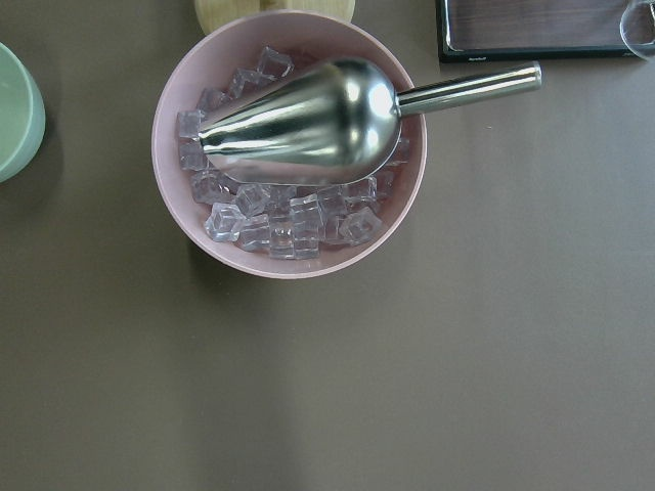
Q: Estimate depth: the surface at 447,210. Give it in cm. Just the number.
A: 43.7
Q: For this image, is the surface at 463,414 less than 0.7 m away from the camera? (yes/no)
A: yes
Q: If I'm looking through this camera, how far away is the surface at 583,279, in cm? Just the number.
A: 43.3
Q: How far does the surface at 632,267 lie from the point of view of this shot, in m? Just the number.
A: 0.434
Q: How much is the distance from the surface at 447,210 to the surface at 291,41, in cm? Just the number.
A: 20.0
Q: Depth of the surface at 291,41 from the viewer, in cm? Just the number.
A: 37.7
